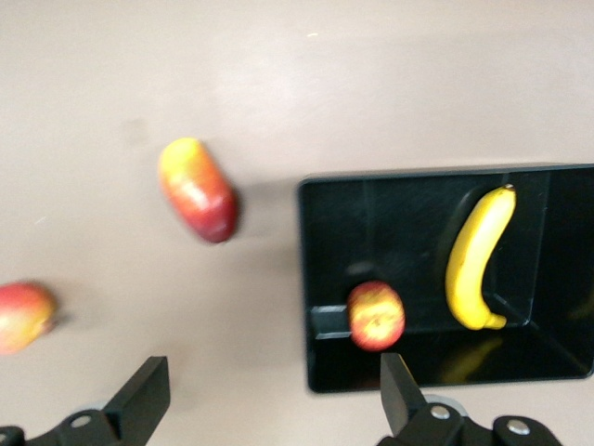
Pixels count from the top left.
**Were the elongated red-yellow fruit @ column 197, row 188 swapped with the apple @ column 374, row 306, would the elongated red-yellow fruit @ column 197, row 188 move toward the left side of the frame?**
no

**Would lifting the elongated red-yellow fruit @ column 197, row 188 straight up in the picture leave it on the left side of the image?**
yes

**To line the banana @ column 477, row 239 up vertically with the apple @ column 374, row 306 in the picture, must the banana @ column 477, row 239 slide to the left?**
yes

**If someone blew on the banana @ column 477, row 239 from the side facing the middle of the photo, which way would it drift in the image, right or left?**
right

